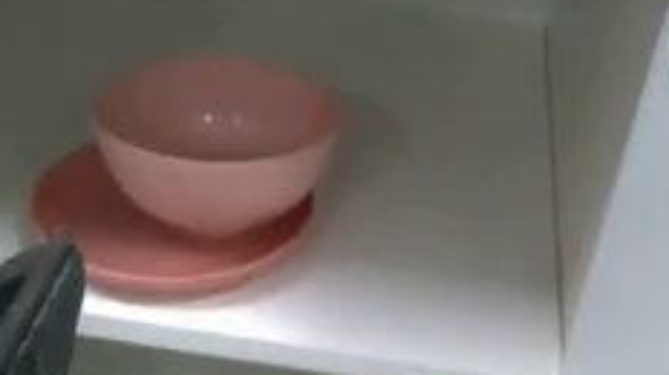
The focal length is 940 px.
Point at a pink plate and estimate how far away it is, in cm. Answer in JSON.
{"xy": [145, 261], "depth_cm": 52.3}
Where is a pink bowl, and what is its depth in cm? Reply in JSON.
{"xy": [209, 122], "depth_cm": 60.3}
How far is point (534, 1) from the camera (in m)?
0.87
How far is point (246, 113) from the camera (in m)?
0.60
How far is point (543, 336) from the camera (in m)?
0.52
